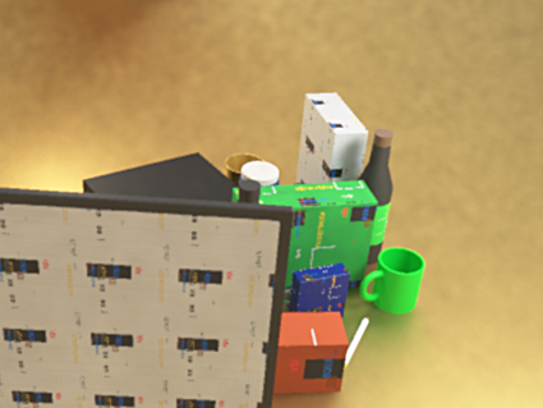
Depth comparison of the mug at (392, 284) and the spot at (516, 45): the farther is the spot at (516, 45).
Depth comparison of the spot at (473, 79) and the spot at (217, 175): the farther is the spot at (473, 79).
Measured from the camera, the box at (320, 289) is 114.8 centimeters away.
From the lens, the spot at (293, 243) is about 118.6 centimeters away.
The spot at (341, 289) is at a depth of 116.5 centimeters.
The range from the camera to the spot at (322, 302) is 116.4 centimeters.
